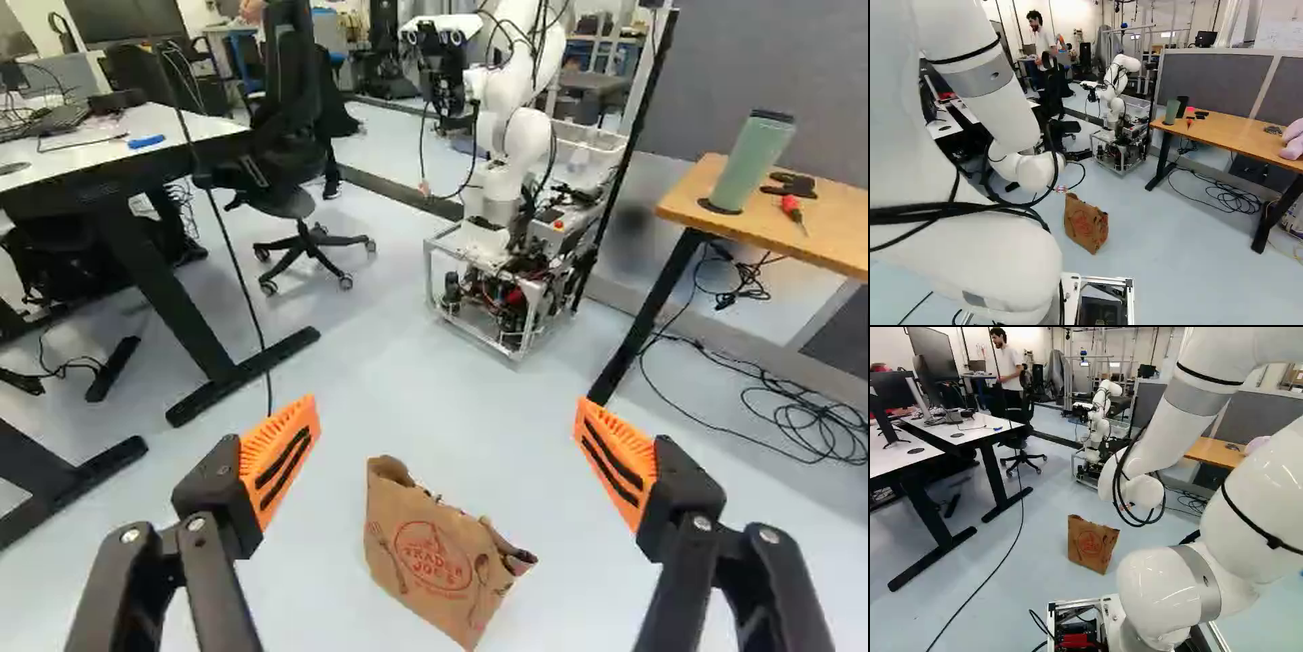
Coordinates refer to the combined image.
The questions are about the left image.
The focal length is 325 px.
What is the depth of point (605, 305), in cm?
159.5
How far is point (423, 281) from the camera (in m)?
1.743
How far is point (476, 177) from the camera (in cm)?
103.2
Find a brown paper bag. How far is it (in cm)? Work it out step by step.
Pixel: (430, 566)
Edges: (365, 503), (500, 603)
Size in the image = sqrt((500 - 365)^2 + (603 - 503)^2) = 168 px
True size ≈ 33.3 cm
Depth = focal length * true size / size in the image = 325 * 33.3 / 168 = 64.4 cm
